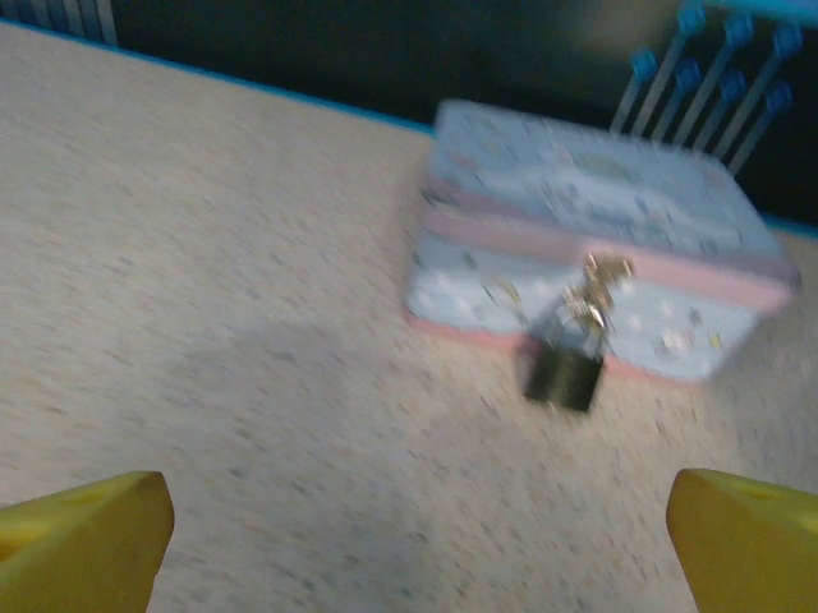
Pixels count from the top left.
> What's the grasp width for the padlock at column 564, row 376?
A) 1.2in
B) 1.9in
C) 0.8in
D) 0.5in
A
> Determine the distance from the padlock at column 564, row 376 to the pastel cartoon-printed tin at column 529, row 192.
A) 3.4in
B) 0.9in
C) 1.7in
A
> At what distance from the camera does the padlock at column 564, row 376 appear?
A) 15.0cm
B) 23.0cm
B
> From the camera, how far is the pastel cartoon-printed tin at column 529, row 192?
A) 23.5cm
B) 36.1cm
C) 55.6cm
A
